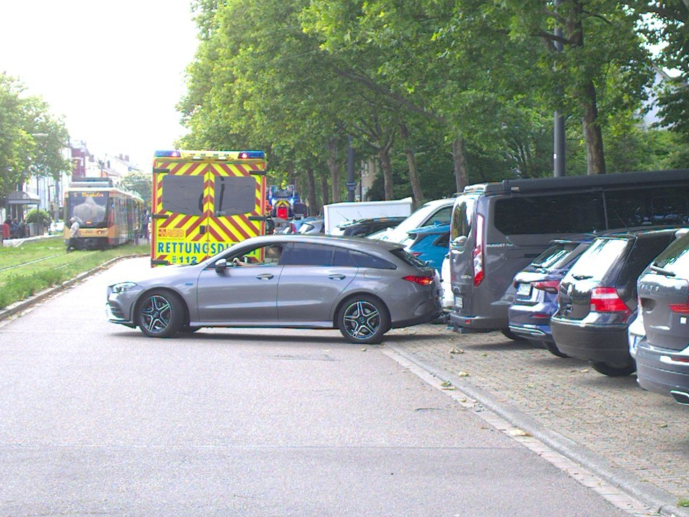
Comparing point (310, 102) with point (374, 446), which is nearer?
point (374, 446)

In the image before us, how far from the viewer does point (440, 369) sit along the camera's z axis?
21500 millimetres

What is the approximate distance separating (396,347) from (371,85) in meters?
47.3

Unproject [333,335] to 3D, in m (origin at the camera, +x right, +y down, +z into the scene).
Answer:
(-0.15, 1.07, 27.42)

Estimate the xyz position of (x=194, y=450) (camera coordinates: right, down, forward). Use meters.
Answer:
(-1.03, 1.32, 13.51)

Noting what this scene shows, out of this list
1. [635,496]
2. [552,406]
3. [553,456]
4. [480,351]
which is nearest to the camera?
[635,496]

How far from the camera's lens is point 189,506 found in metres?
10.8

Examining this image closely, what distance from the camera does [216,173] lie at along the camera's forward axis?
121 feet

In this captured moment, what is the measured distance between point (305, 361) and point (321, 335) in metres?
5.05

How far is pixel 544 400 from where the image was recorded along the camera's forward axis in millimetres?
17019

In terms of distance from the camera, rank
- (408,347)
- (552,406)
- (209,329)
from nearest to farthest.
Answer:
(552,406) → (408,347) → (209,329)

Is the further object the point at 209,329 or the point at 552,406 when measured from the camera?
the point at 209,329

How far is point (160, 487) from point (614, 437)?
13.4ft

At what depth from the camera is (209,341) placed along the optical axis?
2548cm

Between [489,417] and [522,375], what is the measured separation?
3.96 m

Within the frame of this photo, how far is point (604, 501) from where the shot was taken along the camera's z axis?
11.2 metres

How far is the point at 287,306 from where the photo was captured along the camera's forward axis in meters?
26.3

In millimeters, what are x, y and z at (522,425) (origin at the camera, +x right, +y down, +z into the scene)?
(1424, 1330, 15636)

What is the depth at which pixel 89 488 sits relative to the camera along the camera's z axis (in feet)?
37.3

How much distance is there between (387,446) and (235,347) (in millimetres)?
10703

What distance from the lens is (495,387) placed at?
18607mm

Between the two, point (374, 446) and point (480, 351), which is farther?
point (480, 351)

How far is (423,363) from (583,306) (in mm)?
4272
